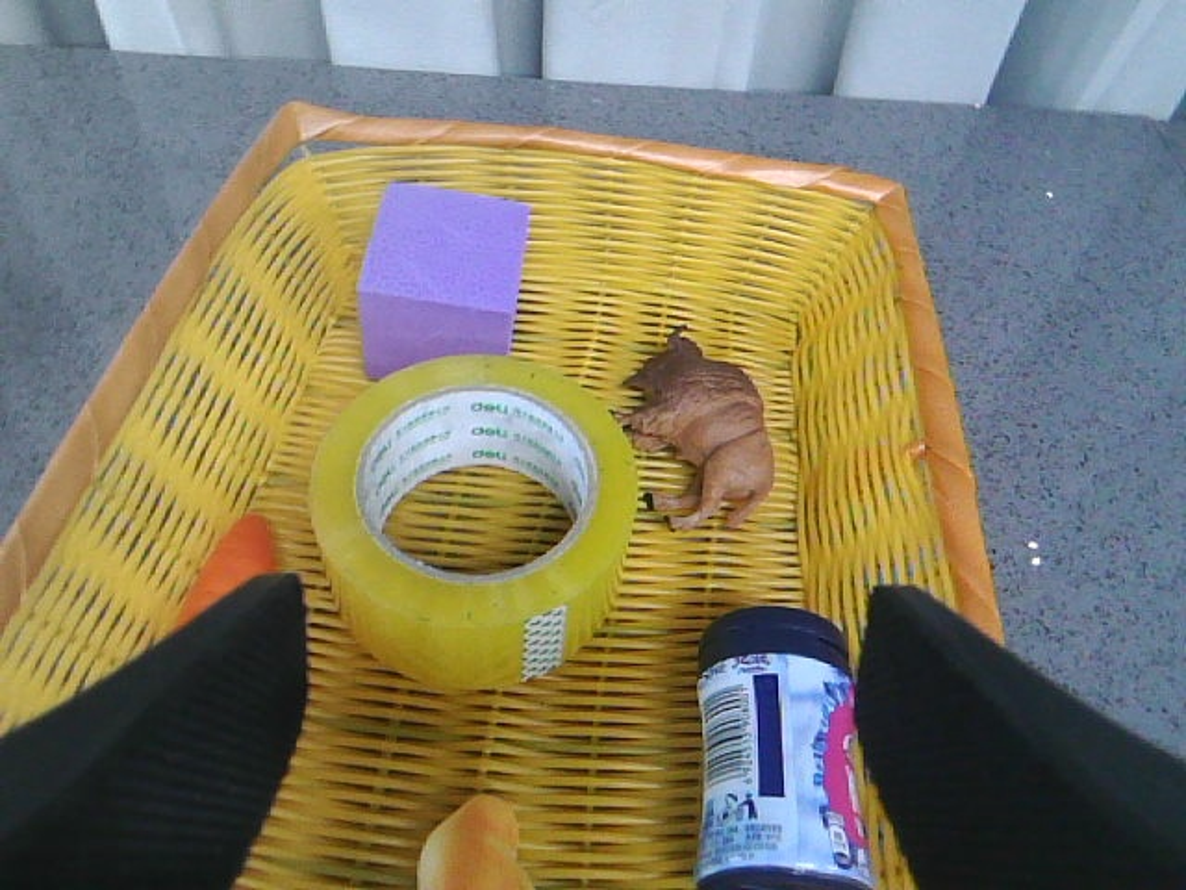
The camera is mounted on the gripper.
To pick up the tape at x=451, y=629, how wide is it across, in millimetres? 104 mm
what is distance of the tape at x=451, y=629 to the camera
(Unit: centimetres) 27.8 cm
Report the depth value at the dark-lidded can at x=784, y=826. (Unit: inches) 9.7 in
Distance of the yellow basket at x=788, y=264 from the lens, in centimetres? 43.5 cm
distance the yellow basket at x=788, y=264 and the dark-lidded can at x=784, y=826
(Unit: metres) 0.267 m
